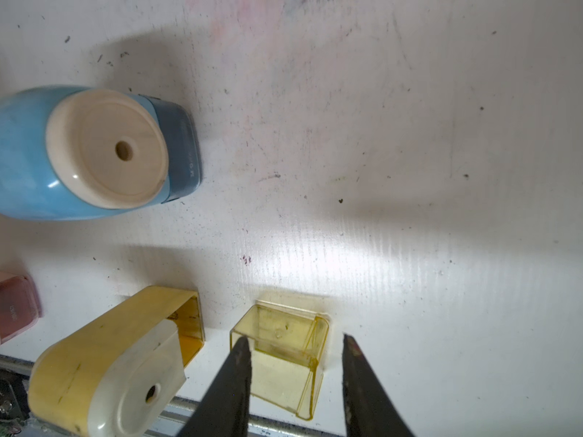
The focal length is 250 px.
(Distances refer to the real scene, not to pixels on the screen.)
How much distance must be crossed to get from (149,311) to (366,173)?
0.166 meters

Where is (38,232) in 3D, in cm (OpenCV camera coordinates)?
(-23.1, 1.2, 22.5)

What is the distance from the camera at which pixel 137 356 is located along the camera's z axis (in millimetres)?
137

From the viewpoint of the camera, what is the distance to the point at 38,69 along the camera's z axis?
7.13 inches

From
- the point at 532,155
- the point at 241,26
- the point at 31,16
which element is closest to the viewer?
the point at 532,155

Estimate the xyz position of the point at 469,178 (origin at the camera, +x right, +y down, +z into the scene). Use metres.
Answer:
(0.092, -0.020, 0.126)

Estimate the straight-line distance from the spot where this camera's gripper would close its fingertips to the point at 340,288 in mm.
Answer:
71

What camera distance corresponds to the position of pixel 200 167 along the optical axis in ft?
0.541

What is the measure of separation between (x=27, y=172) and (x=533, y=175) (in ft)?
0.729

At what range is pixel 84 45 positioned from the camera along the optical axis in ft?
0.546

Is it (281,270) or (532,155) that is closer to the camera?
(532,155)

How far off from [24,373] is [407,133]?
0.476 metres

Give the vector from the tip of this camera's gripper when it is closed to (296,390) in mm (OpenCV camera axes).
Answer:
(2, 55, 64)

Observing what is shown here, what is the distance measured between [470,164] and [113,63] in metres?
0.226

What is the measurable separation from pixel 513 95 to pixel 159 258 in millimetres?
237

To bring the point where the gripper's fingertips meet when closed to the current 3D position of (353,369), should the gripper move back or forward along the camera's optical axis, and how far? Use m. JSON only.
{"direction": "back", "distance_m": 0.018}

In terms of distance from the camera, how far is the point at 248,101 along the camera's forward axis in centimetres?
14.6

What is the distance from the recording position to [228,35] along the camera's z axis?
0.140 meters

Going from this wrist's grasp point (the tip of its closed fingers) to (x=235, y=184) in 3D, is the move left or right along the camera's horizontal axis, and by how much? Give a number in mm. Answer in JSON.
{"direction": "left", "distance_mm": 38}

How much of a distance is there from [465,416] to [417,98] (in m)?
0.185

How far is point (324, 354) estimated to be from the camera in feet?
0.572

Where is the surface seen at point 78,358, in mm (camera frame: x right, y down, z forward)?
(-117, 71, 135)

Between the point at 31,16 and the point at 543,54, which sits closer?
the point at 543,54

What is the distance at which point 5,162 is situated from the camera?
0.096 m

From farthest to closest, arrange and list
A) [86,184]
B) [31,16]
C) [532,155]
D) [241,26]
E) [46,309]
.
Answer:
1. [46,309]
2. [31,16]
3. [241,26]
4. [532,155]
5. [86,184]

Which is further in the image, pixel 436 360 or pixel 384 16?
pixel 436 360

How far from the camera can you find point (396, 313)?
153mm
